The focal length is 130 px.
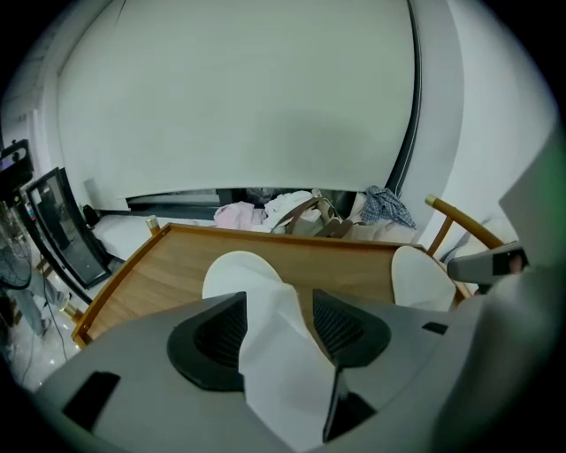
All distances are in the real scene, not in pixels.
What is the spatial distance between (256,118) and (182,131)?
0.322 m

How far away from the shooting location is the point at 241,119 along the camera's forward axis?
0.417 meters

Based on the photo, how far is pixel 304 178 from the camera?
0.585 m

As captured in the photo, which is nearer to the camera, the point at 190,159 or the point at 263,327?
the point at 263,327

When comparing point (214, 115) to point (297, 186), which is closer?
point (214, 115)

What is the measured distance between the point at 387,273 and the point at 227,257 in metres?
0.279

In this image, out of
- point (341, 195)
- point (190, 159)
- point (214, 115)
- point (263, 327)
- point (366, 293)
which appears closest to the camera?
point (263, 327)

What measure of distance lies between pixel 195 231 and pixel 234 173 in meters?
0.394

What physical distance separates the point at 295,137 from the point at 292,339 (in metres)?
0.601

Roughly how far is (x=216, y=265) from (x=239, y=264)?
37 millimetres

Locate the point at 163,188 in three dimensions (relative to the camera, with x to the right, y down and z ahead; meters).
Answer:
(-0.610, -0.210, 0.551)

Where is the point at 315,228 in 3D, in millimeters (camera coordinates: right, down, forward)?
(131, 3, 475)

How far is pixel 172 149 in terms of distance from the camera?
448mm

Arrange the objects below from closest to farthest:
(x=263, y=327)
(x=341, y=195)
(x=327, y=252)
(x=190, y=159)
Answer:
1. (x=263, y=327)
2. (x=327, y=252)
3. (x=190, y=159)
4. (x=341, y=195)

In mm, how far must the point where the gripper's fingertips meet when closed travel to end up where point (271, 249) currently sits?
124

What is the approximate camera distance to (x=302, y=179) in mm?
587

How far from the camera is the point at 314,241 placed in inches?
9.61

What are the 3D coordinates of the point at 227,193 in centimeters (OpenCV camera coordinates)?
(-25.6, -17.2, 62.3)

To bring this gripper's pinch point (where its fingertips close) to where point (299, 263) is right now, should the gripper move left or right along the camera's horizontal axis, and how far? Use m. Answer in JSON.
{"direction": "right", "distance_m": 0.024}

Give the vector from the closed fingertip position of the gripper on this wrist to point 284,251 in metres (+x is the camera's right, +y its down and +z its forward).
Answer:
(0.001, -0.012, 0.120)

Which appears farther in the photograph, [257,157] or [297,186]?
[297,186]

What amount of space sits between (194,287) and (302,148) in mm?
579

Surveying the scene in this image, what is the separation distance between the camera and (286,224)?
1.641 ft

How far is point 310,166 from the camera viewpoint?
0.551 metres

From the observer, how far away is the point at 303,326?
11.7 cm

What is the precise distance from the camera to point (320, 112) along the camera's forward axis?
0.410 metres

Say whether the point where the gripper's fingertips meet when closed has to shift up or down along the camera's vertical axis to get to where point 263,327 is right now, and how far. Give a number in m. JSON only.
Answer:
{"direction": "down", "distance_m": 0.055}
